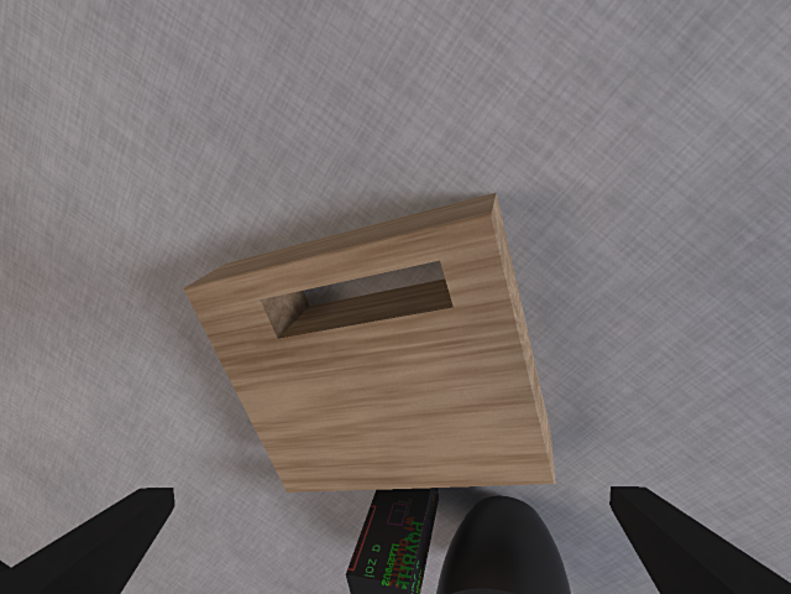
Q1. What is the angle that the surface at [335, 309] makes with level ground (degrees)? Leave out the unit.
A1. 90

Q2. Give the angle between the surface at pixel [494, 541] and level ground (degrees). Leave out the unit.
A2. 84

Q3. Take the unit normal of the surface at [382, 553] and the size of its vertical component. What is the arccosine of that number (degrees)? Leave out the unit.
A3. 90

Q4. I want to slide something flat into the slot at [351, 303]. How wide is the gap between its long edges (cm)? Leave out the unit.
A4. 1.5

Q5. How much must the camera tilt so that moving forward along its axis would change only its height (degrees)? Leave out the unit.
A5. 29

